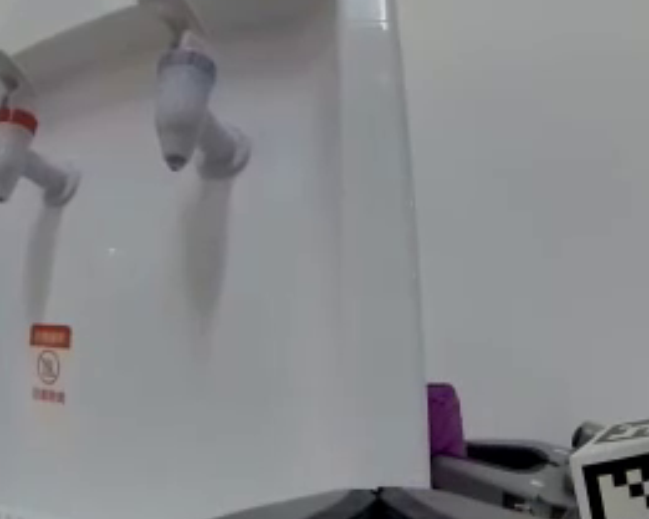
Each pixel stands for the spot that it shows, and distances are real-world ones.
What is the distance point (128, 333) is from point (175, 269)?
0.042 m

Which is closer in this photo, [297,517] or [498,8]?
[297,517]

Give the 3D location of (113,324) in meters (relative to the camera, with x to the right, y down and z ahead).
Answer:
(-0.113, 0.032, 0.187)

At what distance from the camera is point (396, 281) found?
13.5cm

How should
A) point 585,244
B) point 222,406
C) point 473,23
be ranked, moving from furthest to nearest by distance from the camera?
1. point 473,23
2. point 585,244
3. point 222,406

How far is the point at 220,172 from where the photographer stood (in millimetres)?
195

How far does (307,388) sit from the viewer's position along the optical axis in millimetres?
162

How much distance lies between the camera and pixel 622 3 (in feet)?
1.570

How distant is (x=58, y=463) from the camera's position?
176 mm

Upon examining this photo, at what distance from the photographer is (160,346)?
0.589 feet

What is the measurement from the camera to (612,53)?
1.513ft

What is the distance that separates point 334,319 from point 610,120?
0.541 meters

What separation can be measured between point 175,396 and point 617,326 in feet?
1.588

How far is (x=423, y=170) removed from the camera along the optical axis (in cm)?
45.5

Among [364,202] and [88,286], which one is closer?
[364,202]

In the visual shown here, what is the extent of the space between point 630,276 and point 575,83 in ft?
0.970

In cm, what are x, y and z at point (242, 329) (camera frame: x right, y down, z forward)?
(-3.9, 3.2, 17.4)

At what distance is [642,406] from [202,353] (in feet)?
1.666

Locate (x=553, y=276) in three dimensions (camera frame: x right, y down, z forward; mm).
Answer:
(277, 17, 405)

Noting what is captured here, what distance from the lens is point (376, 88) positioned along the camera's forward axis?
157mm

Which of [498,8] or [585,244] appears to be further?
[498,8]

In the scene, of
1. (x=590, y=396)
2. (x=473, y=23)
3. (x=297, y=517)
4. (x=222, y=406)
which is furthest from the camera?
(x=473, y=23)

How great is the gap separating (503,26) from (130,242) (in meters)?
0.591
